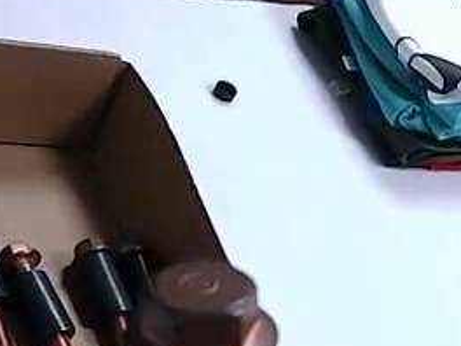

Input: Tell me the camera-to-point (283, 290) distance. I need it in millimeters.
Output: Roughly 440 millimetres from the viewpoint.
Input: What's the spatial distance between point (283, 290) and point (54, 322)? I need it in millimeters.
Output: Roughly 143 millimetres in a straight line.
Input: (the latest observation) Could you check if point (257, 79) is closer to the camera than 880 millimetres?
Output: Yes
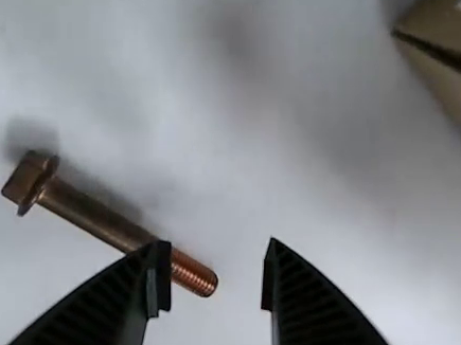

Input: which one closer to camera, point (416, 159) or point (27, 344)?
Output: I'd say point (27, 344).
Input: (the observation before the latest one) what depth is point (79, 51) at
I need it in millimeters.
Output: 400 millimetres from the camera.
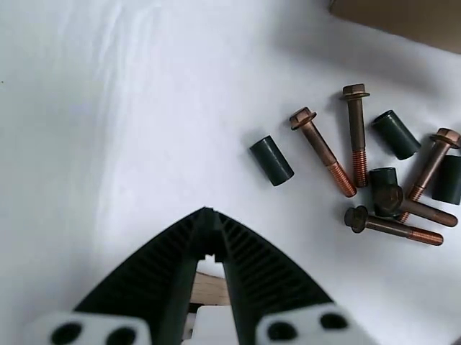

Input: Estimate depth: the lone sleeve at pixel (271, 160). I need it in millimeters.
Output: The depth is 224 millimetres.
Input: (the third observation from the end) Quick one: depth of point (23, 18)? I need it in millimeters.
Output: 532 millimetres.
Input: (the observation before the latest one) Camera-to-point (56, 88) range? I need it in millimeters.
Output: Looks like 139 millimetres.
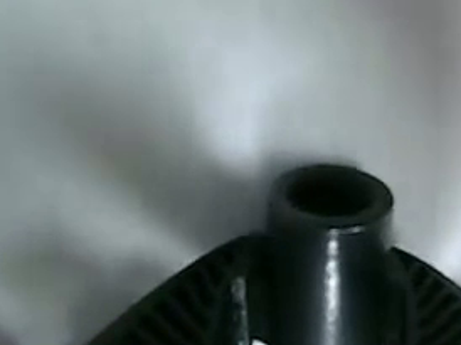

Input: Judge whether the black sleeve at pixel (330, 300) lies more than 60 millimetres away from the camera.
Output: Yes
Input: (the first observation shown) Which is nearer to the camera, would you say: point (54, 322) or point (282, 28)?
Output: Point (54, 322) is nearer.
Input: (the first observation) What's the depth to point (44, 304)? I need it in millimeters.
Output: It's about 352 millimetres away.
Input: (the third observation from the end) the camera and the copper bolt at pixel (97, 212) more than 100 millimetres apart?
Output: Yes
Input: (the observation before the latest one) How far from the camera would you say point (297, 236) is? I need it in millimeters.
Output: I'd say 244 millimetres.
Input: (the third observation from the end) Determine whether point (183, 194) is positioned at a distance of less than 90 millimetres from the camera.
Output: No
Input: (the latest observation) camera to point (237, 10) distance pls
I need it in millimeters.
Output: Roughly 101 millimetres from the viewpoint.
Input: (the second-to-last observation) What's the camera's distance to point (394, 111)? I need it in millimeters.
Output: It's roughly 242 millimetres from the lens.
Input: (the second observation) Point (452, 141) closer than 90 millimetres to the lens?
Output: No
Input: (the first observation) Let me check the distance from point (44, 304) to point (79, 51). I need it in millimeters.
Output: roughly 128 millimetres
